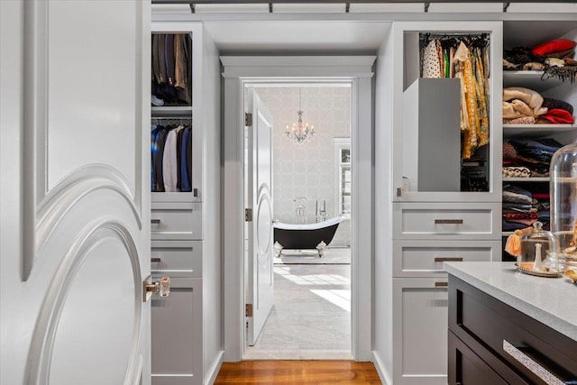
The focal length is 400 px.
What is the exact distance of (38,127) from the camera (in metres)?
0.57

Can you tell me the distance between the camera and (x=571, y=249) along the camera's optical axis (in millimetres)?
1268

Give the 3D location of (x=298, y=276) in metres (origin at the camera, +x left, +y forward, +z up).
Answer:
(-0.15, 5.64, -1.19)

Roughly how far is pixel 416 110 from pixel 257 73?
3.76ft

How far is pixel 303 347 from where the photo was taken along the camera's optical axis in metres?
3.10

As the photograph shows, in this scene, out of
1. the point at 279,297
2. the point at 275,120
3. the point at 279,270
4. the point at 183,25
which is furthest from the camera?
the point at 275,120

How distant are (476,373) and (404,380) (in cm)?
118

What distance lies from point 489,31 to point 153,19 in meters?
1.94

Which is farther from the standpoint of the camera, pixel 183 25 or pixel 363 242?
pixel 363 242

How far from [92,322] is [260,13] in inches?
79.7

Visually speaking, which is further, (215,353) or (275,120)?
(275,120)

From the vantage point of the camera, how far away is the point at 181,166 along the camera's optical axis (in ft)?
7.54

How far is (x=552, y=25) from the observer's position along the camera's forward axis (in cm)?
235

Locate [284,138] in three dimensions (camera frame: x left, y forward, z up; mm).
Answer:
(86, 8375, 1143)

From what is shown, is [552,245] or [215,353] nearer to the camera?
[552,245]

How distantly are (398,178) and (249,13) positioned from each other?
1.29m

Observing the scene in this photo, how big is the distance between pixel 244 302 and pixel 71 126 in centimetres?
241

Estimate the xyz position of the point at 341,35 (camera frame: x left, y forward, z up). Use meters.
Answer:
(-0.33, 2.50, 0.99)

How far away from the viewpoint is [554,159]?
1372 mm

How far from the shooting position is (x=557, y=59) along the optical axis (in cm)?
233

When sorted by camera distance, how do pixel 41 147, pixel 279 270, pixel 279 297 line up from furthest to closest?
pixel 279 270 > pixel 279 297 > pixel 41 147

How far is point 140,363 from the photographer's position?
1.03 meters

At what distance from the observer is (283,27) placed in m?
2.38
